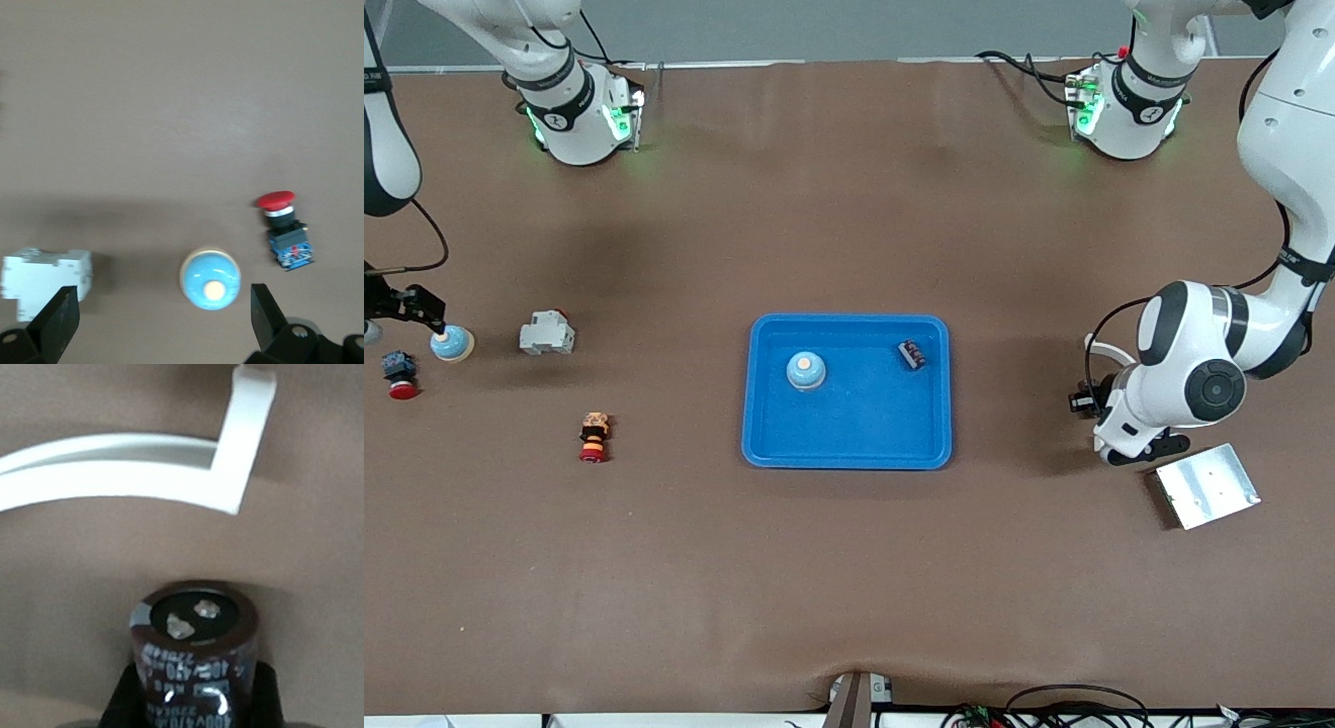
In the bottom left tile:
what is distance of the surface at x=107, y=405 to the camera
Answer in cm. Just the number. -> 12.7
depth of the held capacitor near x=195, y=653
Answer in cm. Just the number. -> 12.2
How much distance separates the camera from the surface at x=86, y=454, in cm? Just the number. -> 11.9
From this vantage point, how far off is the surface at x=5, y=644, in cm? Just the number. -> 16.2
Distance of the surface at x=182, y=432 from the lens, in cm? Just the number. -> 12.8
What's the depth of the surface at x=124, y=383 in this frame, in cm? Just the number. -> 12.4
